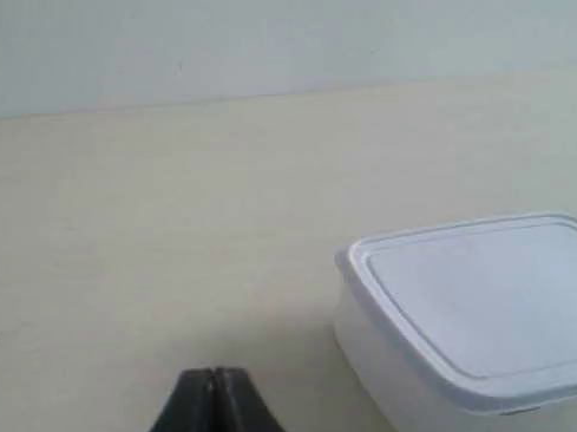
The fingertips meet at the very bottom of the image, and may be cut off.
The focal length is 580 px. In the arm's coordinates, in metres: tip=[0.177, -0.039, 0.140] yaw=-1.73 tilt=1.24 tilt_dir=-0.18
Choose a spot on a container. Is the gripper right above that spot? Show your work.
Container: pixel (474, 329)
Going straight down, the gripper lands: below the image
Error right in the image ≈ 0.143 m
Error up in the image ≈ 0.134 m
Image right, in the arm's axes = (cos(yaw), sin(yaw)) = (cos(-1.73), sin(-1.73)) = (-0.159, -0.987)
Image up, in the arm's axes = (-sin(yaw), cos(yaw)) = (0.987, -0.159)
Move = error right · image right + error up · image up = 0.143 · (-0.159, -0.987) + 0.134 · (0.987, -0.159) = (0.110, -0.162) m
Goal = tip + move = (0.177, -0.039) + (0.110, -0.162) = (0.287, -0.201) m
Length of the move = √(0.110² + (-0.162)²) = 0.196 m
Lined up (within 0.02 m)? 0.196 ≥ 0.02, so no
